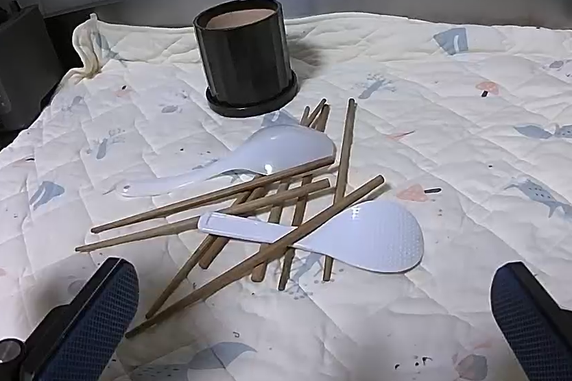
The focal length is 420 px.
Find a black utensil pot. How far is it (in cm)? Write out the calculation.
Location: (243, 39)
Opposite edges: (203, 67), (287, 49)
Size in pixels = sqrt((287 - 203)^2 + (67 - 49)^2) = 86 px
Physical size: about 9.7 cm
Distance = focal length * physical size / size in pixels = 420 * 9.7 / 86 = 47.4 cm
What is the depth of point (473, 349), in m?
0.227
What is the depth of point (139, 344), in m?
0.257
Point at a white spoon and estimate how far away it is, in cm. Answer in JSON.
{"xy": [277, 147], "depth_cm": 40.8}
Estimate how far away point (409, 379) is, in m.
0.219
